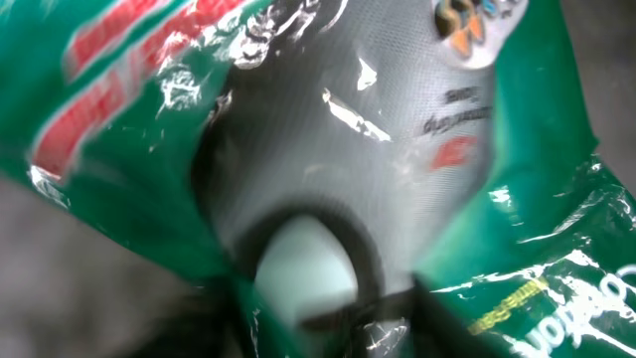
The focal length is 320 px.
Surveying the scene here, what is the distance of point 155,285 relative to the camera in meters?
0.09

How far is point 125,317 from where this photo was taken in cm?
8.9

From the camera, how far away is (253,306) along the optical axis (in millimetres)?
81

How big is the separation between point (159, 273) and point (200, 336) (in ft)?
0.10

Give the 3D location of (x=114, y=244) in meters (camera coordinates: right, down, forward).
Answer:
(-0.053, 0.017, 0.082)

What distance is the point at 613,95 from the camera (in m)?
0.10

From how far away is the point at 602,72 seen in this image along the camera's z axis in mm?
96

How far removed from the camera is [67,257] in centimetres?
8.2

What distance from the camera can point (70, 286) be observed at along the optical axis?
3.37 inches

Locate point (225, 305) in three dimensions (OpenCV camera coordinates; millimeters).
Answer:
(-22, 29, 74)

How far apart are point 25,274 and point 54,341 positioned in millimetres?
21

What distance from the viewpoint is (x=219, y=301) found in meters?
0.07

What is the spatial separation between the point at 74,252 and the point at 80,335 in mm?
27

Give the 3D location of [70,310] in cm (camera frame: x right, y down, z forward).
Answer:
(-6.9, 3.6, 8.8)

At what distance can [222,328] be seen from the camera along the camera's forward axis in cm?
6.7
